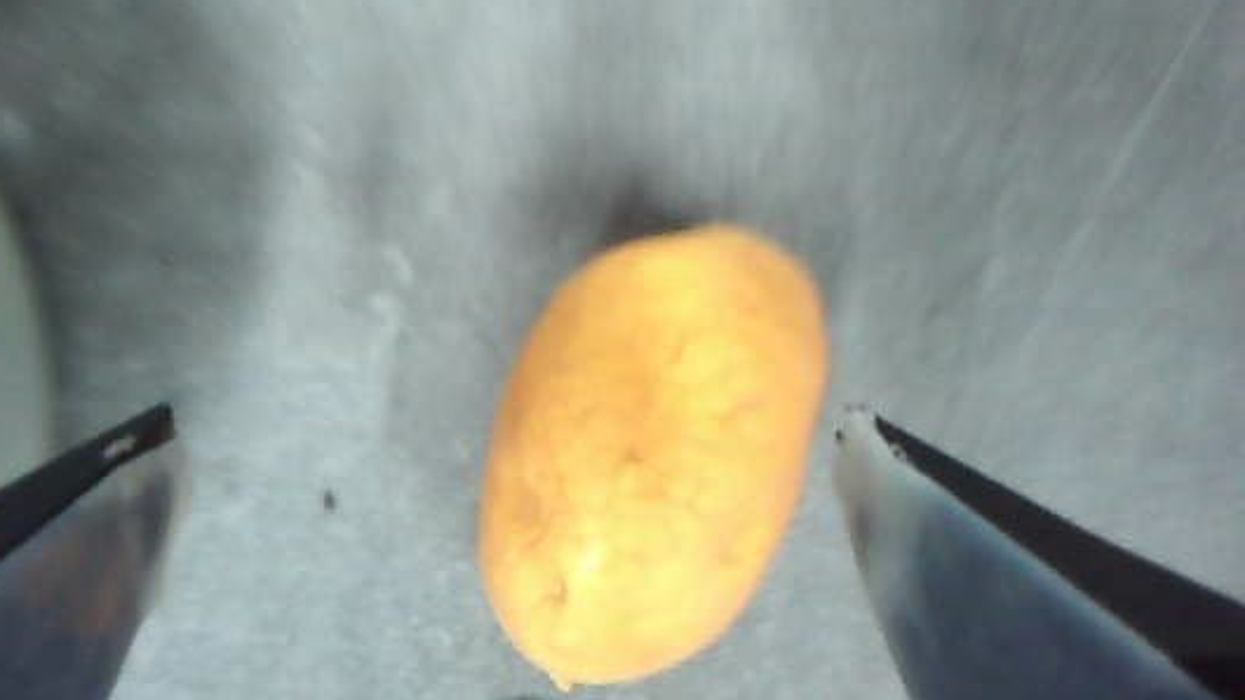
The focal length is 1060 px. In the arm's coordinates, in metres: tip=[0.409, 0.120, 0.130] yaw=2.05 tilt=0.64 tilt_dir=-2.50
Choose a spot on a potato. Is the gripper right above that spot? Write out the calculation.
Potato: pixel (656, 447)
Where the gripper would land: (546, 456)
Offset right in the image: about 0.020 m
Offset up in the image: about 0.001 m
Image right, in the arm's axes = (cos(yaw), sin(yaw)) = (cos(2.05), sin(2.05)) = (-0.461, 0.887)
Image up, in the arm's axes = (-sin(yaw), cos(yaw)) = (-0.887, -0.461)
Move = offset right * image right + offset up * image up = 0.020 * (-0.461, 0.887) + 0.001 * (-0.887, -0.461) = (-0.010, 0.017) m
Target = tip + move = (0.409, 0.120) + (-0.010, 0.017) = (0.399, 0.137) m
Distance to move = sqrt((-0.010)^2 + 0.017^2) = 0.01972 m
Lined up (within 0.02 m)? 0.01972 < 0.02, so yes
